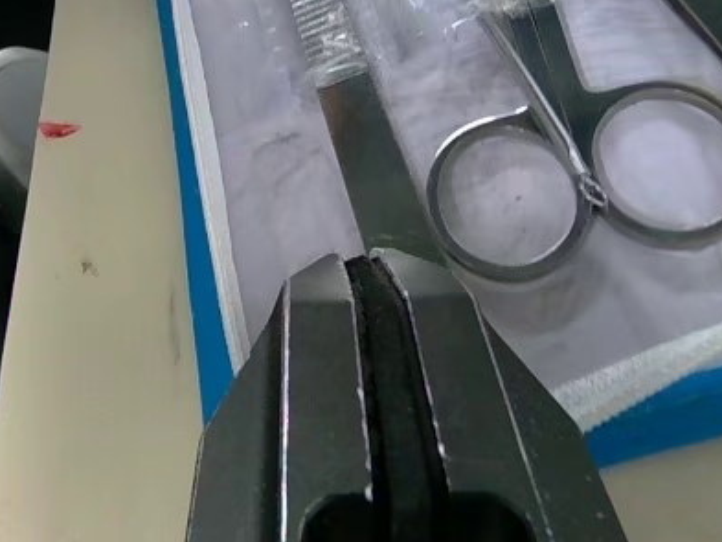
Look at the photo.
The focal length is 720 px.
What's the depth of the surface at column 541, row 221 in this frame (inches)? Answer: 4.3 in
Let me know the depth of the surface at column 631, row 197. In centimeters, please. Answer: 10.6 cm
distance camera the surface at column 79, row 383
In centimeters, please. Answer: 11.2 cm
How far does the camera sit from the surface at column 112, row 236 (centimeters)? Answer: 12.2 cm
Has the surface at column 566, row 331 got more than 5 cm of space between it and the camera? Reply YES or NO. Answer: YES
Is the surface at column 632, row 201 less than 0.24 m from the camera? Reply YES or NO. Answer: YES
